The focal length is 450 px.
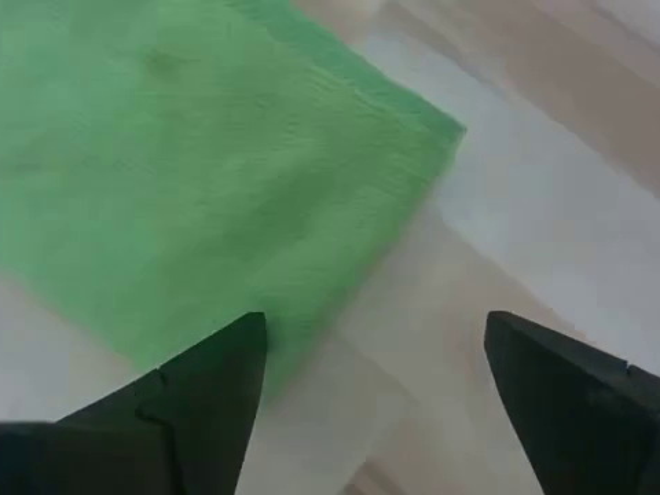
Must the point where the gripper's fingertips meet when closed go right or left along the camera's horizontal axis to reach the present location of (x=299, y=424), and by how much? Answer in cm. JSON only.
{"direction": "left", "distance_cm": 2.1}

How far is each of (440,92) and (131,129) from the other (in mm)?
92

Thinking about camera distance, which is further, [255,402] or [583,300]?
[583,300]

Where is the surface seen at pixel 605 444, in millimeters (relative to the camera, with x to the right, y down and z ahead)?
(42, 30, 66)

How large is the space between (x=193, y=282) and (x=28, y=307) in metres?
0.05

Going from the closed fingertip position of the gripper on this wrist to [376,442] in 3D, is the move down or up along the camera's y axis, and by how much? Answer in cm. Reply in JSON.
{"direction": "down", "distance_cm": 3.6}

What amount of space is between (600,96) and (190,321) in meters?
0.14

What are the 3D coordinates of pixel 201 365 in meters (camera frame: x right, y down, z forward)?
(-0.021, 0.020, 0.074)

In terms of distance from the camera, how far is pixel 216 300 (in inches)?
5.08

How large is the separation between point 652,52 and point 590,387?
112 millimetres

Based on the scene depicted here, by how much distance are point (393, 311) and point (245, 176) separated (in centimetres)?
5.7

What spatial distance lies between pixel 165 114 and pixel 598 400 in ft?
0.42

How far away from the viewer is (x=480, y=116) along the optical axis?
0.426 ft

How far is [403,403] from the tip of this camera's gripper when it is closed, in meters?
0.03

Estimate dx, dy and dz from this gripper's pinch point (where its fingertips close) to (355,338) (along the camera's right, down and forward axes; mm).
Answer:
(-5, 7, 18)

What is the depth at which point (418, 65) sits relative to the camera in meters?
0.13

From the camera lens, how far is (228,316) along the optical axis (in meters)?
0.13

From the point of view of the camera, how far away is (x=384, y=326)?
0.417 ft

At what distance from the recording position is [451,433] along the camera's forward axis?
12.4cm

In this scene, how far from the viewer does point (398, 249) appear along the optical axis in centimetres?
12.8

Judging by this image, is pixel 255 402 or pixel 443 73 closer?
pixel 255 402

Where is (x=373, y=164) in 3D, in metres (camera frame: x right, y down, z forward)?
(0.012, -0.024, 0.128)

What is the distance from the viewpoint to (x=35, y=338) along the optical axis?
0.437 ft

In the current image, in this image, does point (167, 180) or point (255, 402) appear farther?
point (167, 180)

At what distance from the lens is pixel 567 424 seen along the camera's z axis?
75 millimetres
